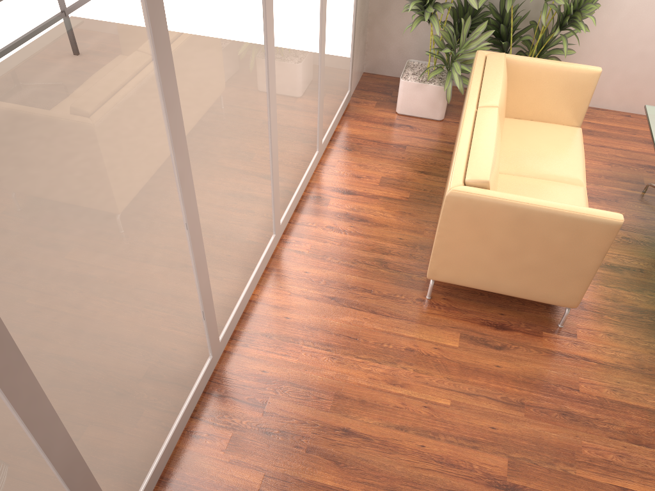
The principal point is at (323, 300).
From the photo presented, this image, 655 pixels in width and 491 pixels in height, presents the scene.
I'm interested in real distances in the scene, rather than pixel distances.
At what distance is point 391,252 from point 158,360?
1885mm

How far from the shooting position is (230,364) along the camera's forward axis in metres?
3.05

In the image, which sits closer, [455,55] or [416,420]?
[416,420]

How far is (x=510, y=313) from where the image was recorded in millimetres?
3372

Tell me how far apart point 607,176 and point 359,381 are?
2825 mm

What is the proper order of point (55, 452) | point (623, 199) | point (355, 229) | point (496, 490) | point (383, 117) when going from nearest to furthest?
point (55, 452) < point (496, 490) < point (355, 229) < point (623, 199) < point (383, 117)

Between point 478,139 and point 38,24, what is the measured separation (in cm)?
241

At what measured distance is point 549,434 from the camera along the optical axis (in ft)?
9.26

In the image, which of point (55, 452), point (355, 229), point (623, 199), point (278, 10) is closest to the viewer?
point (55, 452)

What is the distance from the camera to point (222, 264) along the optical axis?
2807 millimetres

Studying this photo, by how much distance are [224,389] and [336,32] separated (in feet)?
8.83

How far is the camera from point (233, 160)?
8.69ft

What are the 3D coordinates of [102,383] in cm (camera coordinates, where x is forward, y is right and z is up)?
(191, -75, -28)

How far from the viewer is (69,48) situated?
1407 mm

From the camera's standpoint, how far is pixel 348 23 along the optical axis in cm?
436

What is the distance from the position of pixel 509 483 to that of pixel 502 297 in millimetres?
1225

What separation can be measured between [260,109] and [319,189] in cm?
135

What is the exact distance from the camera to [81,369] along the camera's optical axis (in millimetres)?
1773

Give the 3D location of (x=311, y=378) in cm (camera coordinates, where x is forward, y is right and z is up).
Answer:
(301, -6, -42)

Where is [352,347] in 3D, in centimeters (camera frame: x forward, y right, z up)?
(316, 16, -26)

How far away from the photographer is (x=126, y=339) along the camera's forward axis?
2.02 meters
